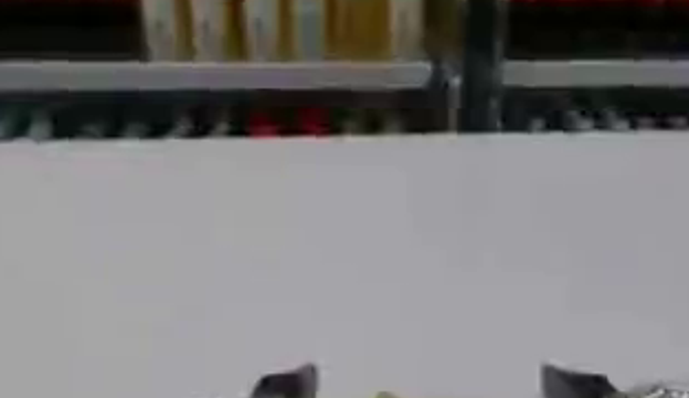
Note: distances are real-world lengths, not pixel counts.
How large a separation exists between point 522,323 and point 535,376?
0.04 m

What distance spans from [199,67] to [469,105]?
402 mm

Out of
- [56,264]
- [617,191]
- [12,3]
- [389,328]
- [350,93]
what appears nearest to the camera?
[389,328]

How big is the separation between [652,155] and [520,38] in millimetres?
591

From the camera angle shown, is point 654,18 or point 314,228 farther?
point 654,18

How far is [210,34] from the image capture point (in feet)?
3.61

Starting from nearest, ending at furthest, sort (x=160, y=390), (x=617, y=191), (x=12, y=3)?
(x=160, y=390) < (x=617, y=191) < (x=12, y=3)

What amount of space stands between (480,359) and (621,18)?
961 millimetres

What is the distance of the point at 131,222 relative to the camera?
48.3 cm

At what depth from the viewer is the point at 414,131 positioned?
4.221 feet

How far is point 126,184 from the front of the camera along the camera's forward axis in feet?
1.76

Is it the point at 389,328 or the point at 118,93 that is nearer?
the point at 389,328

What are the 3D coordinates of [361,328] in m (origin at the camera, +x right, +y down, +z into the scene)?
(0.009, 0.067, 0.378)

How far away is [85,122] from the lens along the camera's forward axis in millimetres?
1277

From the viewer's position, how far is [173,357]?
1.164 feet

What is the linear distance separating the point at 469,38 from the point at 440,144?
45.3 centimetres

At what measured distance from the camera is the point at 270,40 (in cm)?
111.1

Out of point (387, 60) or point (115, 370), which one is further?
point (387, 60)

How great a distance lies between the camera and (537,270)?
17.00 inches

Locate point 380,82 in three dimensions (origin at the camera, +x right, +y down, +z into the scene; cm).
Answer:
(5.8, -17.8, 112.5)

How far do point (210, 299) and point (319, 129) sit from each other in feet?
2.67

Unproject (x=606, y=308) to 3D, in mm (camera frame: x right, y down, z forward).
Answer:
(145, 60, 394)

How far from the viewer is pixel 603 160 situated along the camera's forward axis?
1.953 ft
